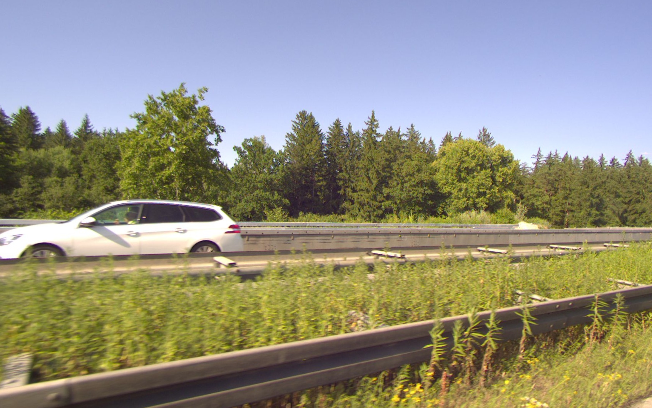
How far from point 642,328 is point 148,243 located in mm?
7619

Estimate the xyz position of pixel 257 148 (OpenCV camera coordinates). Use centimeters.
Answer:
(-1306, -1011, 7229)

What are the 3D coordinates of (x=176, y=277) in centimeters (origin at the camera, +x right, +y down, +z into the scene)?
(-101, 48, 254)

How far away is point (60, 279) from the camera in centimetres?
257

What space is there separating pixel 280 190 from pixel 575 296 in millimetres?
70007

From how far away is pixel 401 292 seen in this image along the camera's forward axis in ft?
9.59

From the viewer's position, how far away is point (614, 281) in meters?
4.63

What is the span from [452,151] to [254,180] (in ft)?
121

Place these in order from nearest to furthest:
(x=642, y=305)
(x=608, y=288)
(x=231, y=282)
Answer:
(x=231, y=282)
(x=608, y=288)
(x=642, y=305)

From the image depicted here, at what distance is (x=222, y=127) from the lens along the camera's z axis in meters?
21.3

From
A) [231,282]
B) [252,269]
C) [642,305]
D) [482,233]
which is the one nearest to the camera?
[231,282]

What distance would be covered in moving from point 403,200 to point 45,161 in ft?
229

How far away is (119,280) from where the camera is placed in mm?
2569

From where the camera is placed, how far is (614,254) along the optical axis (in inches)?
236

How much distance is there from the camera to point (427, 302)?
309 centimetres

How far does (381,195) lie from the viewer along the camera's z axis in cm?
7383

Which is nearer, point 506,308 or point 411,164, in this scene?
point 506,308

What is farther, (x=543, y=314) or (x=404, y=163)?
(x=404, y=163)

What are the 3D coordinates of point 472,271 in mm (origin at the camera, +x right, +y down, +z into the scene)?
(1410, 626, 3657)

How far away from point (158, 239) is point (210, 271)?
16.3ft

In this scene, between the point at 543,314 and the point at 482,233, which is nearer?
the point at 543,314

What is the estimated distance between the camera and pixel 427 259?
399cm

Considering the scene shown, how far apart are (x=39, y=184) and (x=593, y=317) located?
255 ft
